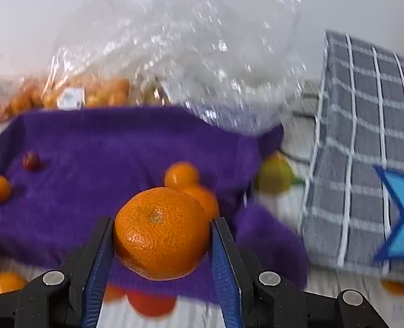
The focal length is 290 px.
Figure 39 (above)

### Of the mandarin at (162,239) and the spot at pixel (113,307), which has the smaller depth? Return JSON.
{"estimate": "mandarin at (162,239)"}

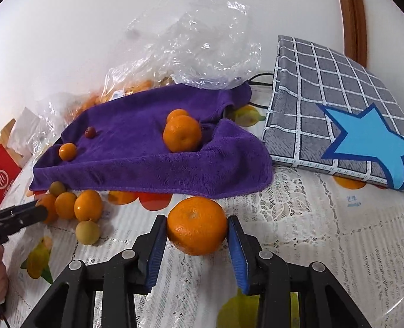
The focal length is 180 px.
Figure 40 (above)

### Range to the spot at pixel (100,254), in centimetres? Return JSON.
{"estimate_cm": 13}

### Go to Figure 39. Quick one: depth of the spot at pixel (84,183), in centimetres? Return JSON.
{"estimate_cm": 29}

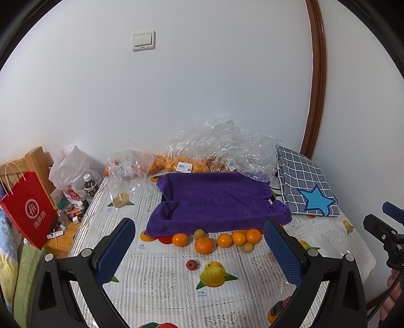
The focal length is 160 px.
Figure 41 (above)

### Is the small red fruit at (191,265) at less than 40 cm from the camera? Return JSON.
{"estimate": true}

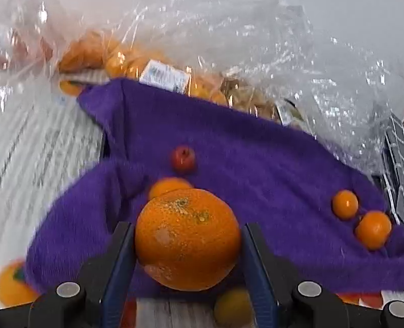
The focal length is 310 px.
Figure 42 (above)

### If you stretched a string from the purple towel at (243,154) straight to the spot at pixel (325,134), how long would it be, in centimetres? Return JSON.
{"estimate_cm": 14}

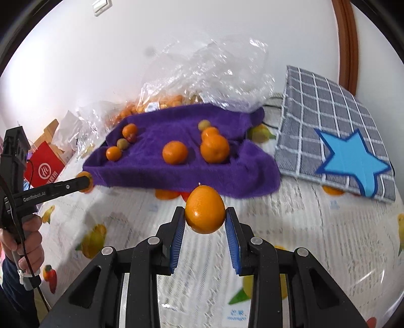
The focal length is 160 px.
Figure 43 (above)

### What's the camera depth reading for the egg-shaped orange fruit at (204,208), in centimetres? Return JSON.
{"estimate_cm": 11}

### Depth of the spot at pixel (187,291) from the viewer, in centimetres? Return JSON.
{"estimate_cm": 12}

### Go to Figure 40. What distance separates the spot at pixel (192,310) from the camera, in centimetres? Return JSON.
{"estimate_cm": 9}

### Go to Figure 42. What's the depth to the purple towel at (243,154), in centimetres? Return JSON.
{"estimate_cm": 35}

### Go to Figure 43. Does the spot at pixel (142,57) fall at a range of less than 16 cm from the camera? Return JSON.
{"estimate": false}

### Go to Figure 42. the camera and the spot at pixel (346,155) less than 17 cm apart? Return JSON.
{"estimate": false}

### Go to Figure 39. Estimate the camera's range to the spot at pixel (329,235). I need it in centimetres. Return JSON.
{"estimate_cm": 20}

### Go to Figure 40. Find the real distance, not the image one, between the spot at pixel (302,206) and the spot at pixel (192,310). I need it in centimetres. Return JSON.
{"estimate_cm": 12}

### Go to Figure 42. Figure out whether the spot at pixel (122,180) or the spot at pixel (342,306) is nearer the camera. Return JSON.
{"estimate": "spot at pixel (342,306)"}

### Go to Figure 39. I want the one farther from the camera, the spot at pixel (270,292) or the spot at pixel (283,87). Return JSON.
{"estimate": "spot at pixel (283,87)"}

